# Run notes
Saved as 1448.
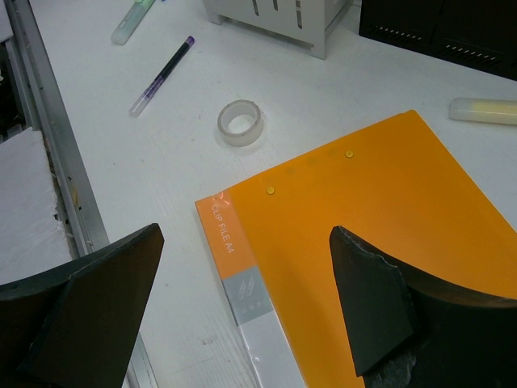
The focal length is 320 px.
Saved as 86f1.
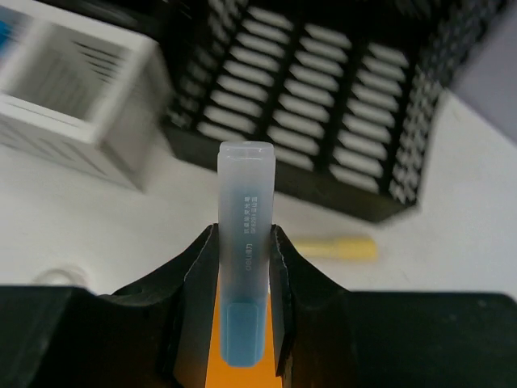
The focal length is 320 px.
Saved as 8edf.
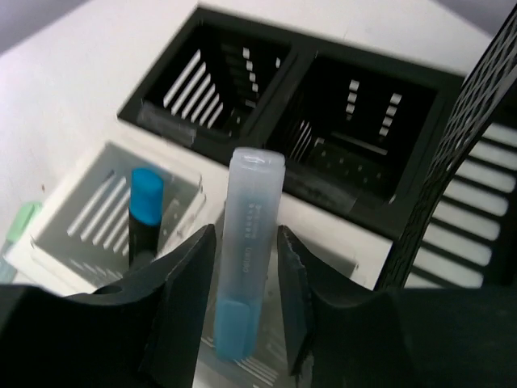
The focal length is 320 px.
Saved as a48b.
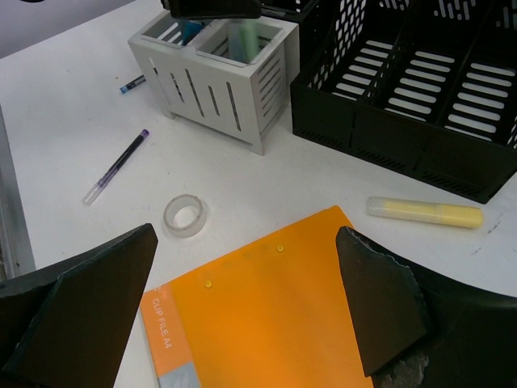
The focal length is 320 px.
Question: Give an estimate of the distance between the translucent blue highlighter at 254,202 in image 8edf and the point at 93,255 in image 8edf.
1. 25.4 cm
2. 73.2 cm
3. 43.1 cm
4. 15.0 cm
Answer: 4. 15.0 cm

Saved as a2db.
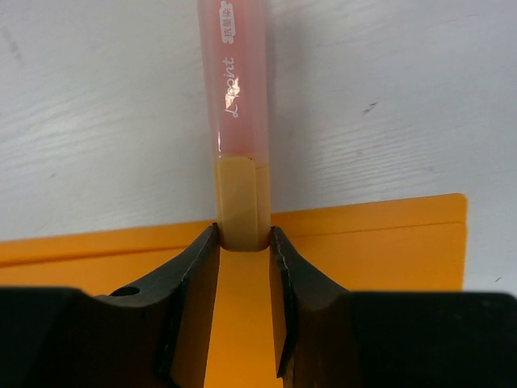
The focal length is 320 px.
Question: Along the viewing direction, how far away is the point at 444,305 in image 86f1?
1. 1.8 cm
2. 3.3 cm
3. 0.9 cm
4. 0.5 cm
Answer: 2. 3.3 cm

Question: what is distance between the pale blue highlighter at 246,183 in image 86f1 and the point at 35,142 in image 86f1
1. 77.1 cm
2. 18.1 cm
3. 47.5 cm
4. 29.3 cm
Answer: 4. 29.3 cm

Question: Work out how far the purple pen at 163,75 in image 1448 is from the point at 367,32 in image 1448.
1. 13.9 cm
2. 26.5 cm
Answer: 2. 26.5 cm

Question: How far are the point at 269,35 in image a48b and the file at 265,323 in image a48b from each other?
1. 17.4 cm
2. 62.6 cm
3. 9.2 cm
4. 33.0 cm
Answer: 4. 33.0 cm

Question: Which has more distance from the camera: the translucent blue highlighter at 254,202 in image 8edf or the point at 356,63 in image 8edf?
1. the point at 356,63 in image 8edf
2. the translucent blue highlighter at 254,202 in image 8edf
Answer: 1. the point at 356,63 in image 8edf

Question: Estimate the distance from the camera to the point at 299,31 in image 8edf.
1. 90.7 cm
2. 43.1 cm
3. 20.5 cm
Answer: 3. 20.5 cm

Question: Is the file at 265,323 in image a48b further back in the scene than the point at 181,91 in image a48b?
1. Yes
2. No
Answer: 2. No

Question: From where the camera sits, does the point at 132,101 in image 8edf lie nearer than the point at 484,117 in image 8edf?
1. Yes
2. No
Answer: 2. No

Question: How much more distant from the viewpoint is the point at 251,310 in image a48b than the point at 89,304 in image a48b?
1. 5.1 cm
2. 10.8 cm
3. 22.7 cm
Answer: 3. 22.7 cm

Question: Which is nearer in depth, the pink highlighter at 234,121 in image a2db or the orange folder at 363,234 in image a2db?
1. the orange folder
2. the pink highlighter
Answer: 2. the pink highlighter

